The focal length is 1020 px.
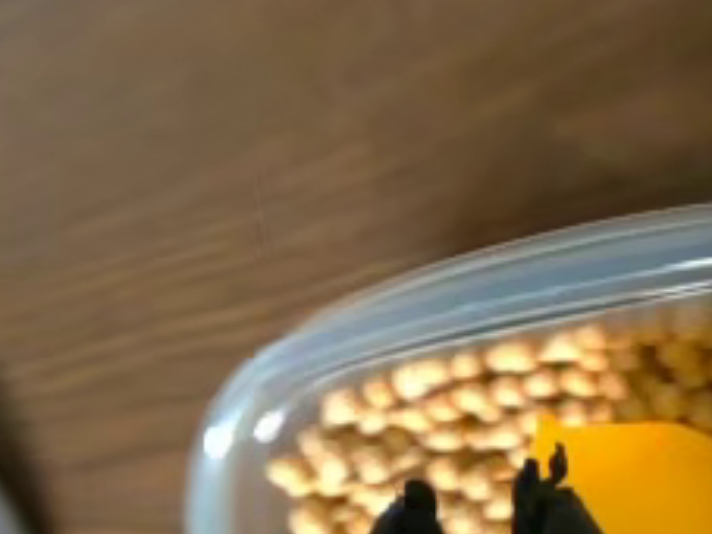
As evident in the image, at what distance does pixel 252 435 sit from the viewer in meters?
0.202

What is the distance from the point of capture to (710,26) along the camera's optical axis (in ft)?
0.690

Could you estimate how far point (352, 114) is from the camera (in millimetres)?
270

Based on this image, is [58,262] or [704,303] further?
[58,262]

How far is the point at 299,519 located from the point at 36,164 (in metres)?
0.192

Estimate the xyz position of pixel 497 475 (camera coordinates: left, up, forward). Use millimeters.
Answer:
(-26, -38, 186)

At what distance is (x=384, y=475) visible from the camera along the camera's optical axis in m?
0.200

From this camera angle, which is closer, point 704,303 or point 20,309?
point 704,303

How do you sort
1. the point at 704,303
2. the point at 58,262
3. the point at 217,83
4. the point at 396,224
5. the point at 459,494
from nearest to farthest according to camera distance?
the point at 704,303 < the point at 459,494 < the point at 396,224 < the point at 217,83 < the point at 58,262

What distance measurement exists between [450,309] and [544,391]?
2.5cm

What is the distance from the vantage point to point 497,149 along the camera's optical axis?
24.3cm

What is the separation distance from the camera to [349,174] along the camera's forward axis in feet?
0.890

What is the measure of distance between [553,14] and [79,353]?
194 mm

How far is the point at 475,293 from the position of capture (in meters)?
0.169

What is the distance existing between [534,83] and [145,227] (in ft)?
0.455

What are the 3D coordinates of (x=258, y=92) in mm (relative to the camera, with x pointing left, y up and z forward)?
(27, 49, 290)

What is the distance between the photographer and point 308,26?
27.7 centimetres

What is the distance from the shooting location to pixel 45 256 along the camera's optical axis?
35.1cm

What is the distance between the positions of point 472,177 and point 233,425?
0.288 feet

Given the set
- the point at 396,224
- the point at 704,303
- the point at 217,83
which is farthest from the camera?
the point at 217,83

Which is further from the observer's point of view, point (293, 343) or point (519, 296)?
point (293, 343)

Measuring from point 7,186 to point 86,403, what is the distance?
8.1cm

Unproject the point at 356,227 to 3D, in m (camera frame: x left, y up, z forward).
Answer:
(-0.001, 0.011, 0.271)
